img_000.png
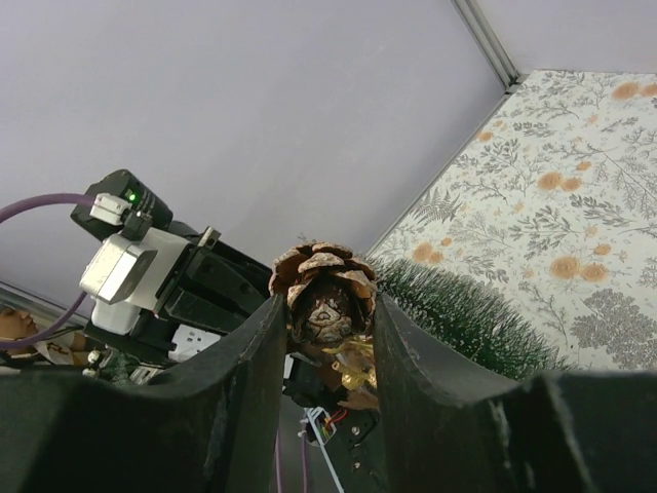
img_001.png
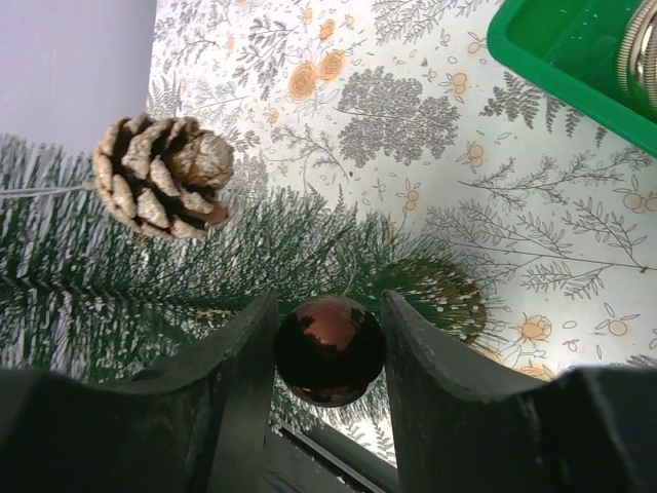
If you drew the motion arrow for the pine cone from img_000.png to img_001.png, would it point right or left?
Left.

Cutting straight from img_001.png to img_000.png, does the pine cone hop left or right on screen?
Right.

